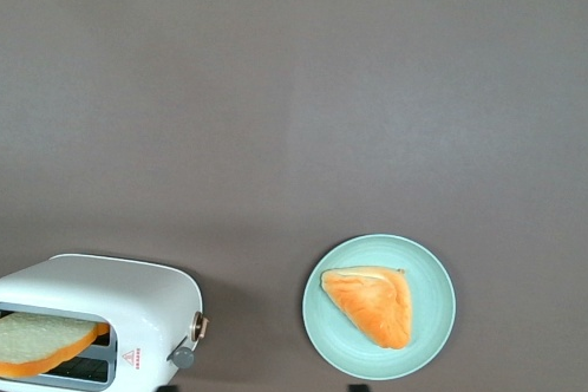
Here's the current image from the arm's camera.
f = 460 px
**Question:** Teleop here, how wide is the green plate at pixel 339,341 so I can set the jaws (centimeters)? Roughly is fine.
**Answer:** About 20cm across.

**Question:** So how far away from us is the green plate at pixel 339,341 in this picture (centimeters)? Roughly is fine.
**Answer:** Estimated at 62cm.

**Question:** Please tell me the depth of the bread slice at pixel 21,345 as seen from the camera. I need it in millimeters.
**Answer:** Its depth is about 434mm.

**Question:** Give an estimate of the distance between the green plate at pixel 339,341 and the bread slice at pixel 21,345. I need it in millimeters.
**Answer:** Looks like 374mm.

